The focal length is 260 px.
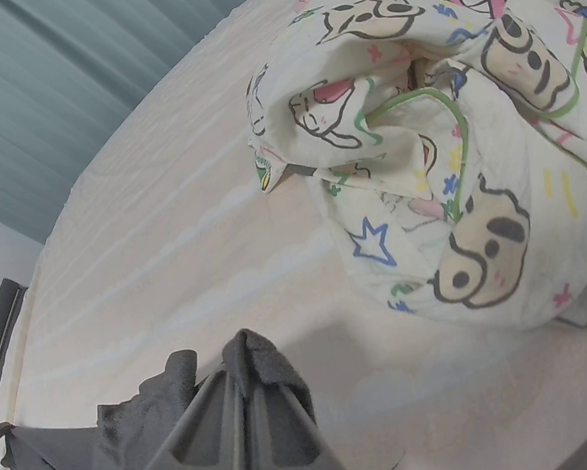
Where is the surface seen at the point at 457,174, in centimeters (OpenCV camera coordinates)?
(6.1, -2.1, 9.0)

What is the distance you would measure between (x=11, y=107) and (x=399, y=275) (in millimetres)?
2014

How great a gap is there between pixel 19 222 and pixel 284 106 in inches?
108.17

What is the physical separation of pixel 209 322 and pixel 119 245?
0.223 meters

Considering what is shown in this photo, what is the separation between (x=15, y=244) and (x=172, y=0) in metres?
2.350

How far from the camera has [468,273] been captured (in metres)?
0.068

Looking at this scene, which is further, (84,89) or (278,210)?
(84,89)

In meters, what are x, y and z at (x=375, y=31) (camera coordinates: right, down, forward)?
(0.030, -0.066, 0.073)

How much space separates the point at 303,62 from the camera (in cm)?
8.7

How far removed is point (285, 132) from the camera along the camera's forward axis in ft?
0.365

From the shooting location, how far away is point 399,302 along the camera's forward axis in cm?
8.4

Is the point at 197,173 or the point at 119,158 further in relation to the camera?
the point at 119,158

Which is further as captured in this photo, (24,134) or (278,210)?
(24,134)

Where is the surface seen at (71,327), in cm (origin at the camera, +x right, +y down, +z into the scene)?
(-30.1, 13.4, 26.8)

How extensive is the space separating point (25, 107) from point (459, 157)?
1.938 metres

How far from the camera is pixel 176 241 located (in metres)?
0.215

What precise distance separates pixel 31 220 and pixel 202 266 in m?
2.549

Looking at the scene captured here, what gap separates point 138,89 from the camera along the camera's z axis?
43.12 inches

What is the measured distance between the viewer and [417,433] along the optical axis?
0.080 metres

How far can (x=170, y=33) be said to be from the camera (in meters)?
0.946

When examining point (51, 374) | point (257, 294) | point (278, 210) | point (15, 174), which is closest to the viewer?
point (257, 294)

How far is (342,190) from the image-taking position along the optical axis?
14.0 cm

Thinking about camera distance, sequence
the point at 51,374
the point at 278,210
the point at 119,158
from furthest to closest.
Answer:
1. the point at 119,158
2. the point at 51,374
3. the point at 278,210
